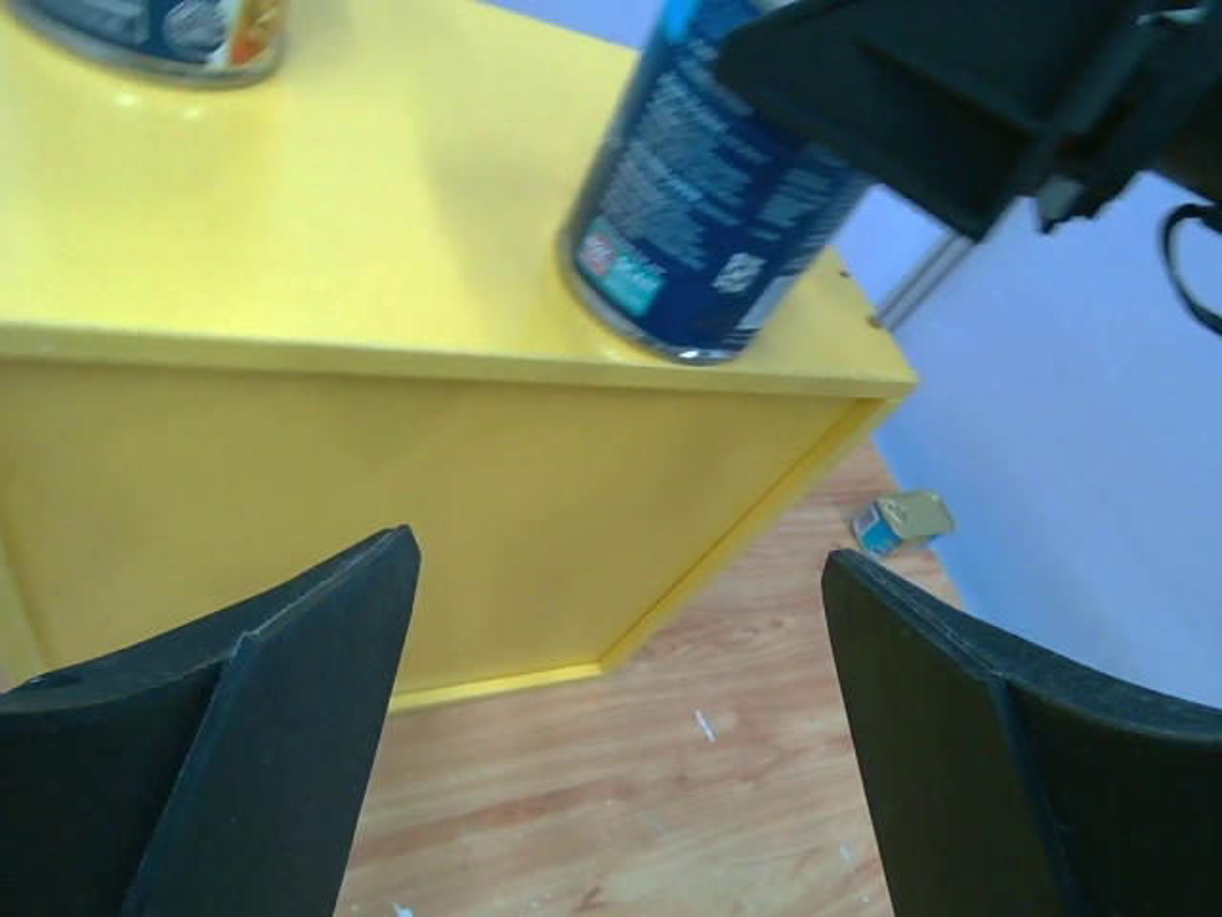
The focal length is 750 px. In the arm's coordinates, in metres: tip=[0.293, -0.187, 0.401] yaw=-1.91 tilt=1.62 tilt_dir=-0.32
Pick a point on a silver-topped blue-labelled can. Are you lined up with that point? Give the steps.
Silver-topped blue-labelled can: at (707, 205)
Spot straight below the gripper: (548, 650)
Gap right in the picture: about 0.015 m
Gap up in the picture: about 0.114 m
Picture right, in the arm's axes = (cos(yaw), sin(yaw)) = (cos(-1.91), sin(-1.91)) = (-0.333, -0.943)
Picture up, in the arm's axes = (-sin(yaw), cos(yaw)) = (0.943, -0.333)
Move = gap right * picture right + gap up * picture up = 0.015 * (-0.333, -0.943) + 0.114 * (0.943, -0.333) = (0.103, -0.052) m
Goal = tip + move = (0.293, -0.187) + (0.103, -0.052) = (0.396, -0.239) m
Distance to move = sqrt(0.103^2 + (-0.052)^2) = 0.115 m
Lined up (within 0.02 m)? 0.115 >= 0.02, so no
